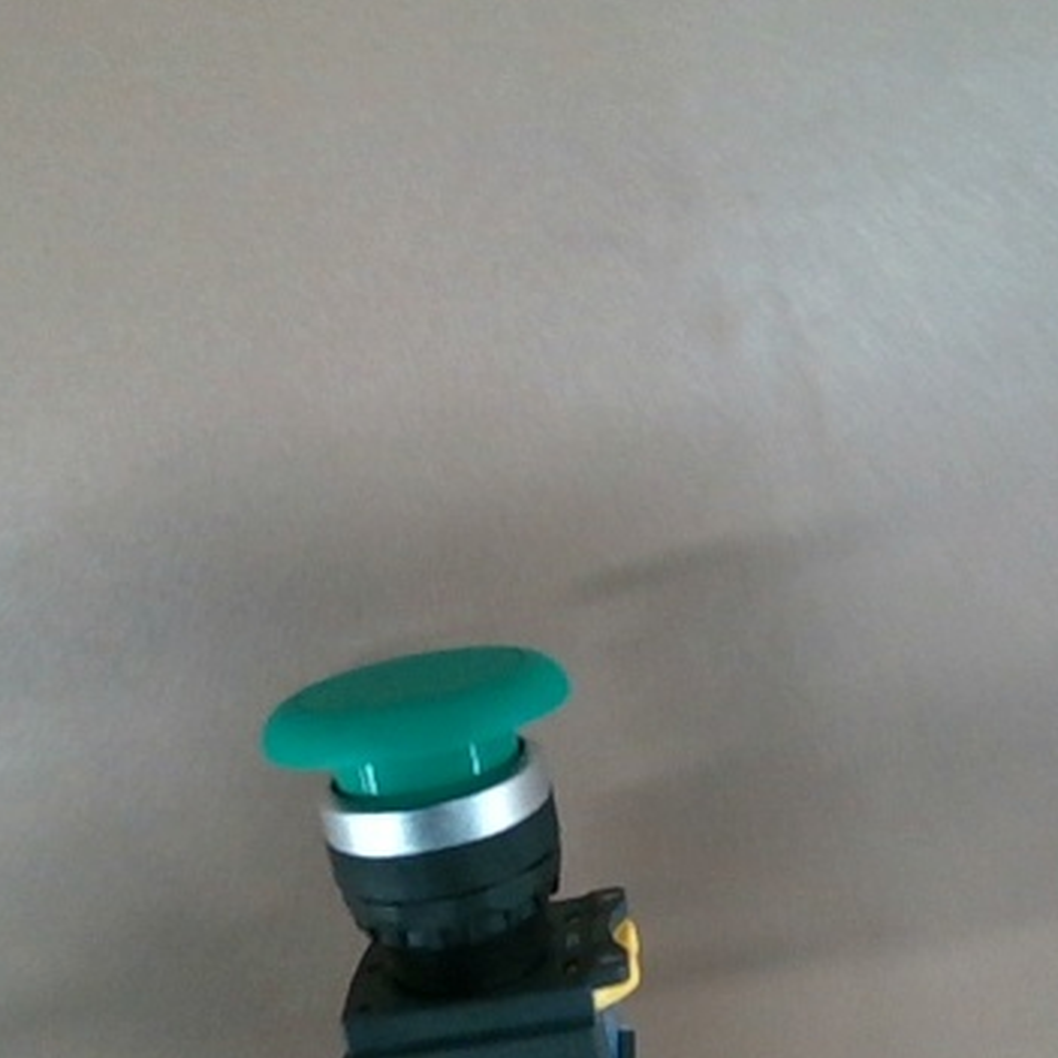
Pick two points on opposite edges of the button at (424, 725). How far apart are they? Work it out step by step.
Physical span ≈ 3.6 cm
Edges: (263, 753), (561, 703)
Span in pixels = √((561 - 263)² + (753 - 703)²) = 302 px
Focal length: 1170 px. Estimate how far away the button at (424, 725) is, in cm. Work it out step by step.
Distance from the camera = focal length · physical span / span in pixels = 1170 · 3.6 / 302 = 13.9 cm
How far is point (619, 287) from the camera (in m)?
0.184
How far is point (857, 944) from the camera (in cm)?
20.8
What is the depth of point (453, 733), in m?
0.134
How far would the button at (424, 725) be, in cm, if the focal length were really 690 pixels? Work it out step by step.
Distance from the camera = focal length · physical span / span in pixels = 690 · 3.6 / 302 = 8.2 cm
